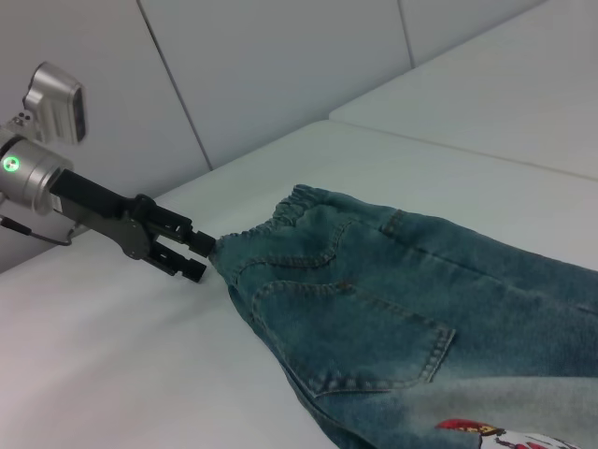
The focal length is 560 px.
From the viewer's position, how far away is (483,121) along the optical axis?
69.2 cm

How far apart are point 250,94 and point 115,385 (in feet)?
1.70

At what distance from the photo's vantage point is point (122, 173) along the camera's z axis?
2.676 ft

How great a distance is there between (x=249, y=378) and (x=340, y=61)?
24.36 inches

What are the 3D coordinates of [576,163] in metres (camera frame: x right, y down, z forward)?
(0.254, -0.058, 0.534)

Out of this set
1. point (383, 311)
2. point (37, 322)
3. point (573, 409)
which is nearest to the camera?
point (573, 409)

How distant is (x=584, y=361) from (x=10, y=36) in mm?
717

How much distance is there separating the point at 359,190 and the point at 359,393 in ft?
1.03

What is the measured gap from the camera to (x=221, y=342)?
0.48 metres

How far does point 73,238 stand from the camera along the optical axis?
805 mm

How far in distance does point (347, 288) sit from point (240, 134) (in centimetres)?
46.9

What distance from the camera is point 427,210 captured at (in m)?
0.56

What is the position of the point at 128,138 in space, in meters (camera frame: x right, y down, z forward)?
(-0.249, -0.123, 0.804)

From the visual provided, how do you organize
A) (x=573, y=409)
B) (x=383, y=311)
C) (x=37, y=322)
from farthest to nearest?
(x=37, y=322), (x=383, y=311), (x=573, y=409)

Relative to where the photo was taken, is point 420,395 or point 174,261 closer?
point 420,395

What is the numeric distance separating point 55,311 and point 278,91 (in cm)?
46.0

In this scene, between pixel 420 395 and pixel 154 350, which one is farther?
pixel 154 350

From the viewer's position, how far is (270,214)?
66.7cm

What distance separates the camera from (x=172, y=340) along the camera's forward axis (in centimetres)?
51.0

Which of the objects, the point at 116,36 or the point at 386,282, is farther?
the point at 116,36

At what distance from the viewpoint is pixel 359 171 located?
0.69 metres

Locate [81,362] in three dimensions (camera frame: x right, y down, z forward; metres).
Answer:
(-0.203, 0.125, 0.521)

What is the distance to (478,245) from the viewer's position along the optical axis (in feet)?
1.53
